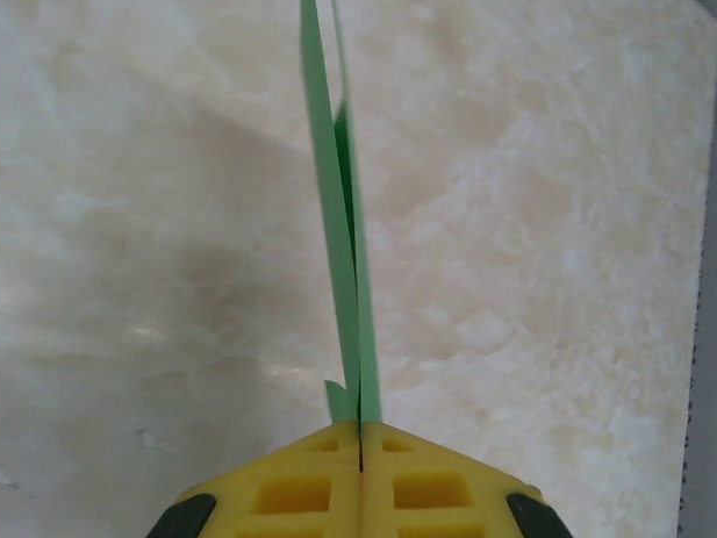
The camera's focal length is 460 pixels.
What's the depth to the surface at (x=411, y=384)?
Relative to the camera, the surface at (x=411, y=384) sits at a depth of 0.263 meters.

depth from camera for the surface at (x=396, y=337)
The distance between the lens and the surface at (x=396, y=337) is 0.260 meters.

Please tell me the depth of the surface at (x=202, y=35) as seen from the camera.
By my estimate, the surface at (x=202, y=35) is 0.217 meters from the camera.

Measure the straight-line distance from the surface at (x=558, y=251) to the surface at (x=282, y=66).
Straight-line distance, the surface at (x=558, y=251) to the surface at (x=282, y=66): 0.230 meters.

